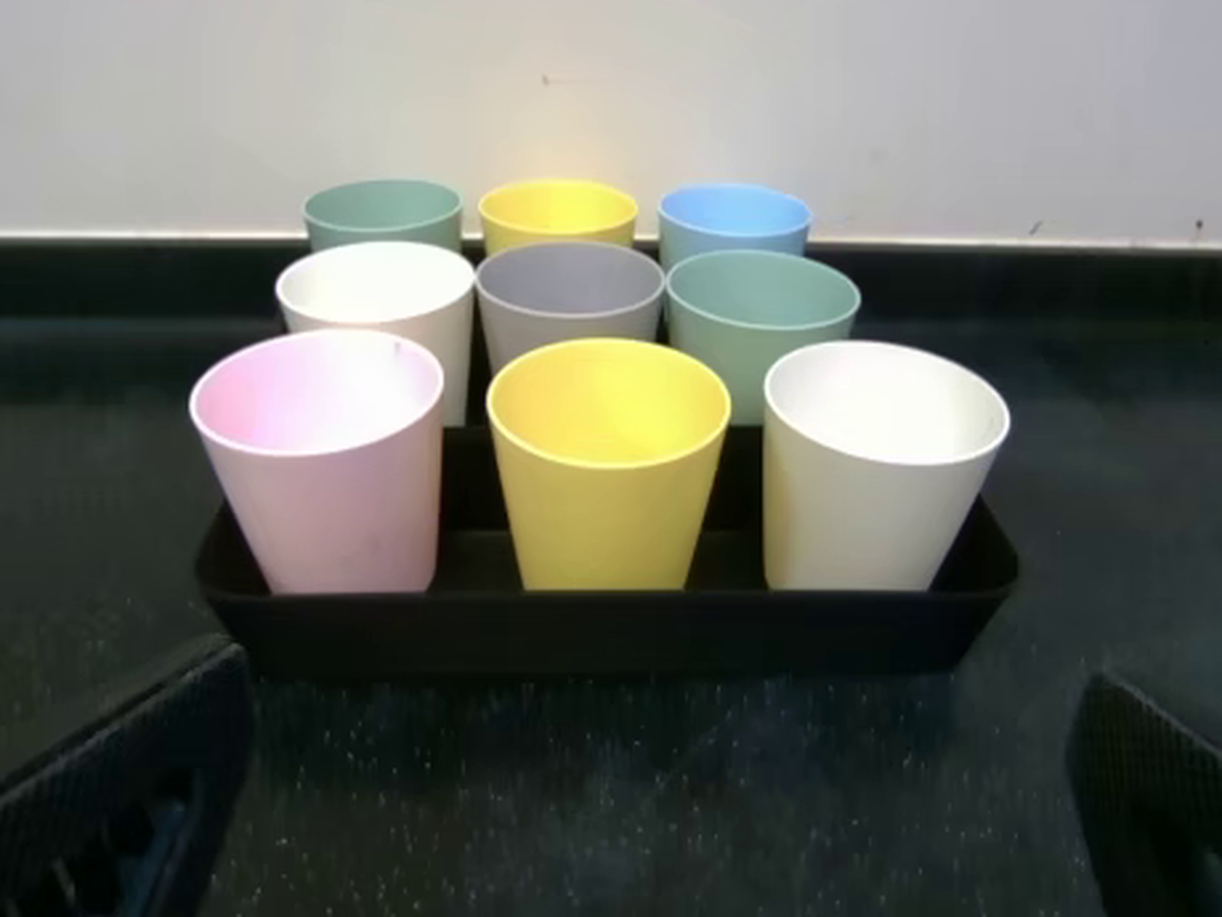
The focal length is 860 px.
<question>the pink cup near (320, 455) broader than 100mm
[1] Yes [2] No</question>
<answer>[2]</answer>
<question>What gripper opening do I need for the cream cup near (883, 461)?
[1] 70mm [2] 211mm [3] 122mm</question>
<answer>[1]</answer>
<question>In this picture, how far from the camera is the cream cup near (883, 461)?
[1] 118mm [2] 55mm [3] 256mm</question>
<answer>[3]</answer>
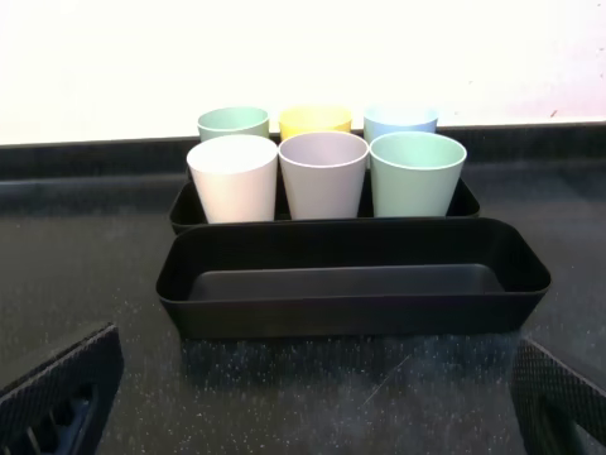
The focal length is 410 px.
<question>In this picture, how far from the camera is the empty tray near (354, 303)?
[1] 614mm [2] 411mm [3] 916mm [4] 276mm</question>
<answer>[4]</answer>
